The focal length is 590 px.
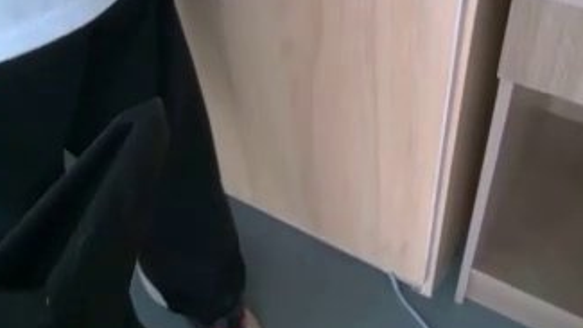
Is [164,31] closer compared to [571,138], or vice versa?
[164,31]

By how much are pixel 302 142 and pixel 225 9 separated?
0.211 metres

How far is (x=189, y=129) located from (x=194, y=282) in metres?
0.239

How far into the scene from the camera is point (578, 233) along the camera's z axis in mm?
915

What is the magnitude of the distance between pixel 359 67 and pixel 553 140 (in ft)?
1.759

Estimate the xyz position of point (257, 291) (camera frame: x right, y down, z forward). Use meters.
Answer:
(-0.055, 0.217, 1.028)

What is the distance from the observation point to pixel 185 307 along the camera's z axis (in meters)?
0.829

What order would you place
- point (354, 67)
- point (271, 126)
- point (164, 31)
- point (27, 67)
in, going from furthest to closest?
1. point (271, 126)
2. point (354, 67)
3. point (164, 31)
4. point (27, 67)

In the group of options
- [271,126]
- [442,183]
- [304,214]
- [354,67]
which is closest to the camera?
[354,67]

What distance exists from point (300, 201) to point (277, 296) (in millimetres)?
192

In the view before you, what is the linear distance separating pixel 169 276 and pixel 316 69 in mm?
325

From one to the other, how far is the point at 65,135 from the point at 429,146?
15.42 inches

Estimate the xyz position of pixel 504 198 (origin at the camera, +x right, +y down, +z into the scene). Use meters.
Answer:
(0.338, 0.054, 0.921)

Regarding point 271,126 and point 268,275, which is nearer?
point 271,126

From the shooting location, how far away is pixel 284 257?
1.056 meters

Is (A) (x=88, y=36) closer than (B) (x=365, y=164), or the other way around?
(A) (x=88, y=36)

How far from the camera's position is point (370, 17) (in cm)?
58.5

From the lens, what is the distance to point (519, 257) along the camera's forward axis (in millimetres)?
909

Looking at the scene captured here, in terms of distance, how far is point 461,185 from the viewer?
30.81 inches

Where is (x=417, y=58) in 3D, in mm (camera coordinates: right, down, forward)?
(128, -107, 590)

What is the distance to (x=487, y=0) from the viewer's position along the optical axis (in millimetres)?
534

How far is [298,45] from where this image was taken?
0.669 m

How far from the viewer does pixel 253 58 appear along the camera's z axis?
0.726 meters
